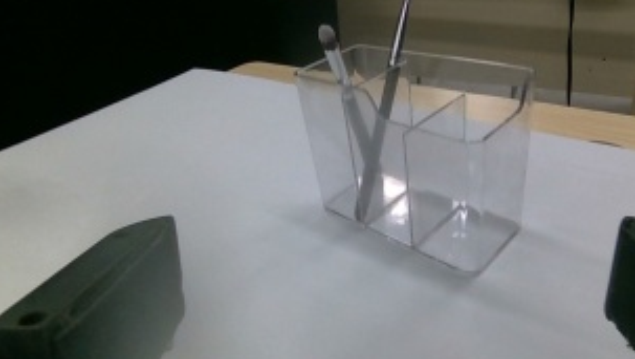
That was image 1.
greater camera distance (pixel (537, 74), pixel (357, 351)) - Pixel (537, 74).
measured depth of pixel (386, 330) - 22.7 cm.
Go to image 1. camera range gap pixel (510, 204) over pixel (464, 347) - 3.8 cm.
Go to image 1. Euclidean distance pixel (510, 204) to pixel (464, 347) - 8.5 cm.
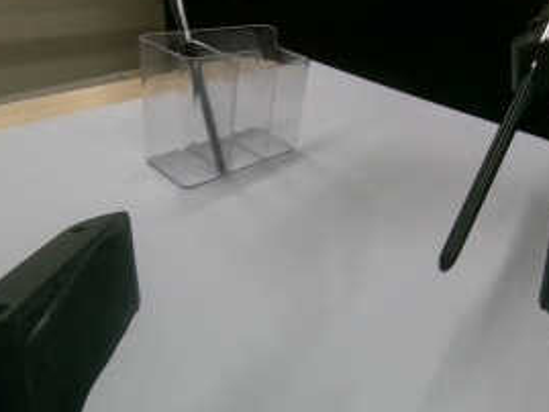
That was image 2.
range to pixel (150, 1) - 156.2 cm.
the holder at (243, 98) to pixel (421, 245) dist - 16.9 cm.
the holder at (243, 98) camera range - 33.3 cm.
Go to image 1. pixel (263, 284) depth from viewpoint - 27.4 cm.
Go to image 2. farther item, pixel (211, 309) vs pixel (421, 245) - Pixel (421, 245).
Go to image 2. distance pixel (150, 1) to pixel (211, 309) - 158.2 cm.
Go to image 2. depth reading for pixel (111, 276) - 8.3 cm.
